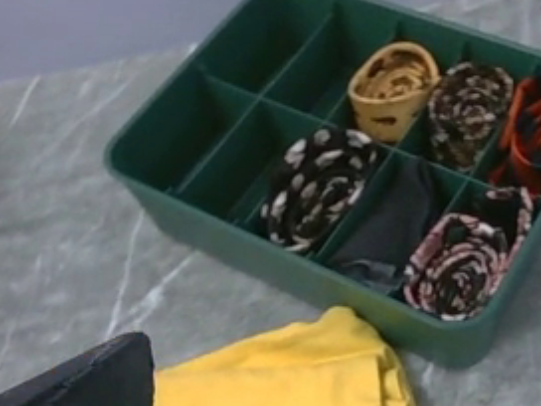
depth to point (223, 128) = 662 millimeters.
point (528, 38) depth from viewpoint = 681 millimeters.
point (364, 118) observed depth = 586 millimeters.
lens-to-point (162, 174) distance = 632 millimeters.
